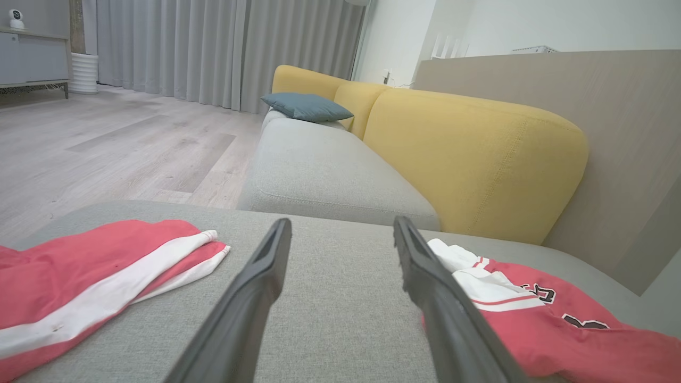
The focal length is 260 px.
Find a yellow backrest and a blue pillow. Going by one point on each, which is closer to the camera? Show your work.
Yellow backrest: at (490, 155), depth ~ 67.3 cm
Blue pillow: at (310, 108), depth ~ 166.0 cm
Compare the depths: 67.3 < 166.0
Answer: yellow backrest
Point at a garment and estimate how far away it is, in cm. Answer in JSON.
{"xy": [564, 336], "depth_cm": 28.4}
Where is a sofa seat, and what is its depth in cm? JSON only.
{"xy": [320, 177], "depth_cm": 72.0}
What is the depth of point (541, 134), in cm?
62.7
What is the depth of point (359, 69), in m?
3.187
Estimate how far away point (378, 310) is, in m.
0.291
